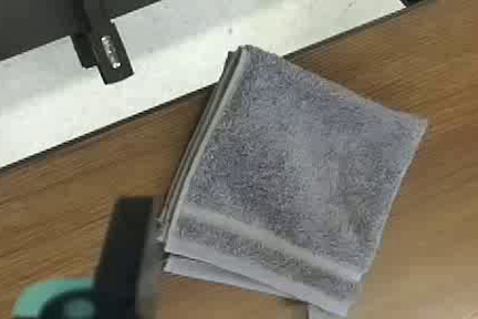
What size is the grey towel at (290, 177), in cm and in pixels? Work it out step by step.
Real size ≈ 16.8 cm
Edge pixels: (250, 278), (329, 81)
Size in the image = √((329 − 250)² + (278 − 81)²) = 212 px
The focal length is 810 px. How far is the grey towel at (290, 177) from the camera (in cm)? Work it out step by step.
Depth = focal length × real size / size in the image = 810 × 16.8 / 212 = 64.2 cm
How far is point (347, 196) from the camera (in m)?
0.666
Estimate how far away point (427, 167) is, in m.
0.700
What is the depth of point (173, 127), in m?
0.624
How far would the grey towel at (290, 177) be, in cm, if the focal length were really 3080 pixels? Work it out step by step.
Depth = focal length × real size / size in the image = 3080 × 16.8 / 212 = 244.1 cm
